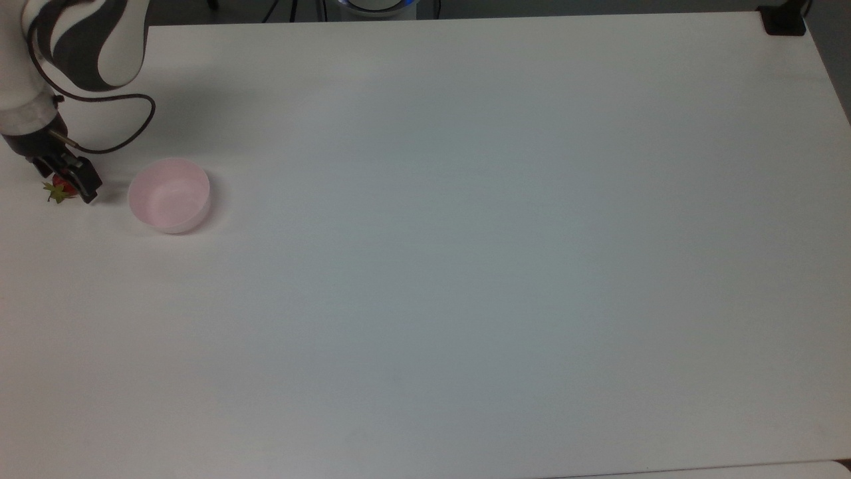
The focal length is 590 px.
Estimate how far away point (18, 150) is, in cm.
79.0
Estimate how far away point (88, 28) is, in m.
0.665
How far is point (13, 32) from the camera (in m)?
0.666
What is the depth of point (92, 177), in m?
0.852
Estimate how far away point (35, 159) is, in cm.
88.7
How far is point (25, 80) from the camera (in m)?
0.706
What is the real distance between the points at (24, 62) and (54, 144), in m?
0.139
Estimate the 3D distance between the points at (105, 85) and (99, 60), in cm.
3.6
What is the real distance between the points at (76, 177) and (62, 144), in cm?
4.8
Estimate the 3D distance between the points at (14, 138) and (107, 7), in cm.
23.5
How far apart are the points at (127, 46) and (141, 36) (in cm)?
2.5
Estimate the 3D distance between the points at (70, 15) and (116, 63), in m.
0.066
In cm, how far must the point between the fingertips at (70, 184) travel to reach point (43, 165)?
4.4
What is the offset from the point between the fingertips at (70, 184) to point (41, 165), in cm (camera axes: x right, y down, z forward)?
-3.2, -2.8, -1.9
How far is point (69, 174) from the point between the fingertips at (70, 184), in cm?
7.7
